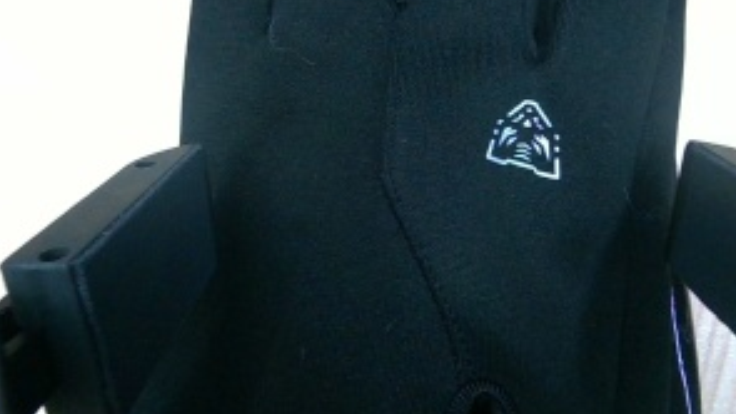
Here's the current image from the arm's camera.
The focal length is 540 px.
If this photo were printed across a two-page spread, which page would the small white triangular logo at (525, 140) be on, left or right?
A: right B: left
A
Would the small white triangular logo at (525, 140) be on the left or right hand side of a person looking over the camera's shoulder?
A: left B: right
B
